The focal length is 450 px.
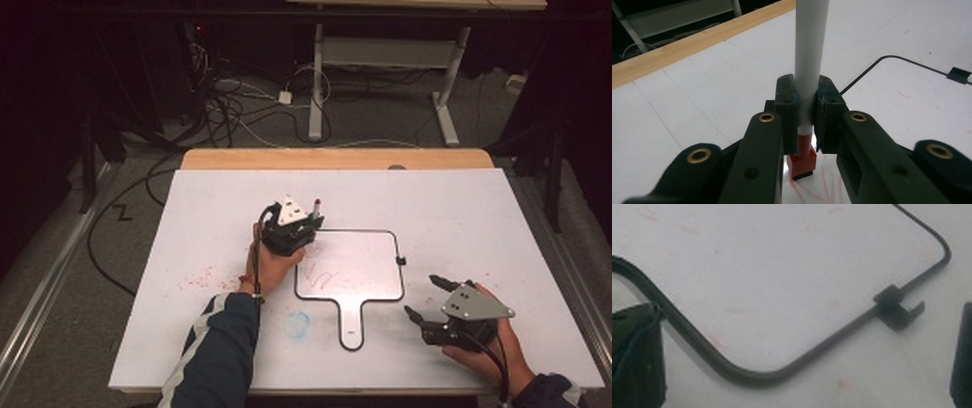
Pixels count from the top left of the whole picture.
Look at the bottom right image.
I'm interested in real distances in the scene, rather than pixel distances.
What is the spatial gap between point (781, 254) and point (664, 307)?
0.062m

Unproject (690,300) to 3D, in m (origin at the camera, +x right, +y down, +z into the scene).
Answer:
(-0.038, -0.002, 0.165)

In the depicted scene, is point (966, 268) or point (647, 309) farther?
point (966, 268)

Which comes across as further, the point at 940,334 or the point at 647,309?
the point at 940,334

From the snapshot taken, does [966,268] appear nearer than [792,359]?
No

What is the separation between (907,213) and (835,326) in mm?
112

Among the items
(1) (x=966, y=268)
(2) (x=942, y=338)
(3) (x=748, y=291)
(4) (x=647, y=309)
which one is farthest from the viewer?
(1) (x=966, y=268)

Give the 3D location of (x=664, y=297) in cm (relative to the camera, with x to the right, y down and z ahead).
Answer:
(-4.7, -0.3, 16.2)

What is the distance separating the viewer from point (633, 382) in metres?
0.080

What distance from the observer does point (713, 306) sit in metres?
0.166

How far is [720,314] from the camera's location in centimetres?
16.5

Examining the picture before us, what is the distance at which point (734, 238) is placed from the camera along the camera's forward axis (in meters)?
0.197

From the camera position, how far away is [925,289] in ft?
0.730

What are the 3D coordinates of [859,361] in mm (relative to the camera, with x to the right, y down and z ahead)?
(26, 22, 176)

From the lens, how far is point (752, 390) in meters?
0.152

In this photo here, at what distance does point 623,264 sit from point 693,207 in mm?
51

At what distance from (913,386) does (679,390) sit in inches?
3.58

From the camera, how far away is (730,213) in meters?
0.208

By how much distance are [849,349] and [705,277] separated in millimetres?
64

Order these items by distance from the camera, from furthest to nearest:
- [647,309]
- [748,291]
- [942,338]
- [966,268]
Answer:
[966,268], [942,338], [748,291], [647,309]

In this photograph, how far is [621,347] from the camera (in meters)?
0.078

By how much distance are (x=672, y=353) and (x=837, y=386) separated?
0.061 meters

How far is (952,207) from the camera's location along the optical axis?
0.293m
